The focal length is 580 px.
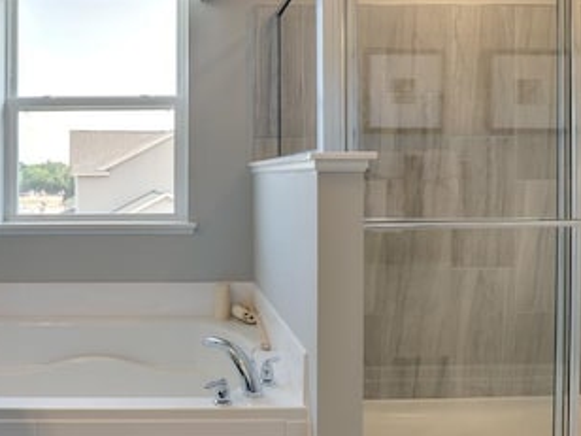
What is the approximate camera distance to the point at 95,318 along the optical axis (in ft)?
8.25

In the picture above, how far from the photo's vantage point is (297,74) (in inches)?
92.9

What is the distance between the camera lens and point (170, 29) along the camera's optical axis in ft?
8.50

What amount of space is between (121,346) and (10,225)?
0.74 metres

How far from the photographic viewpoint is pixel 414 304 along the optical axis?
99.6 inches

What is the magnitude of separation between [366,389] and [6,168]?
184 cm

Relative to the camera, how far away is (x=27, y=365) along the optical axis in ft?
7.83

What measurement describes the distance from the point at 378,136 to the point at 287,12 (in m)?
0.68

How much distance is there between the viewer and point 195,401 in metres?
1.73

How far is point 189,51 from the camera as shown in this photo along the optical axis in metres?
2.55

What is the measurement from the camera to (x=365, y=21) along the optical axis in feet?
7.01

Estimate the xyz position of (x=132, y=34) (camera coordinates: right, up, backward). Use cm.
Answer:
(-73, 86, -257)

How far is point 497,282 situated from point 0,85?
226 centimetres

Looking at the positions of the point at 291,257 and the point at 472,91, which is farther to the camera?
the point at 472,91

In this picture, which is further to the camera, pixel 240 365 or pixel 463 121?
pixel 463 121

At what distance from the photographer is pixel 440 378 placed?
256 centimetres

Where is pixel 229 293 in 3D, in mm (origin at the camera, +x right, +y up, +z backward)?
(-287, -340, -2626)

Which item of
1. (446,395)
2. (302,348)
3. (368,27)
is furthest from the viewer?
(446,395)

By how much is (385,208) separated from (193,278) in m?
0.91

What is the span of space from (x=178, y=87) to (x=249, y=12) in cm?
47

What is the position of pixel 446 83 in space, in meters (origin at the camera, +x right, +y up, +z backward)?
(0.59, 0.54, -2.44)

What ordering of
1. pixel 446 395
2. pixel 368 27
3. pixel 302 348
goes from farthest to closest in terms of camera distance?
pixel 446 395, pixel 368 27, pixel 302 348
